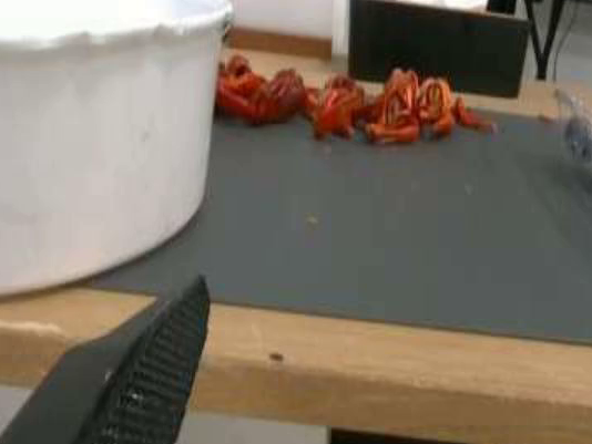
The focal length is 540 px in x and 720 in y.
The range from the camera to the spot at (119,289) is 26 centimetres.
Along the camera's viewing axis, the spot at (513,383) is 21 centimetres out.
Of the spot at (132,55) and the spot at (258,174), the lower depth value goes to the spot at (132,55).
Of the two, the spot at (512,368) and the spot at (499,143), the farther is the spot at (499,143).
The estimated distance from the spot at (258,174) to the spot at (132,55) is 16 centimetres.
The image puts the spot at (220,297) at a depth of 26 centimetres.
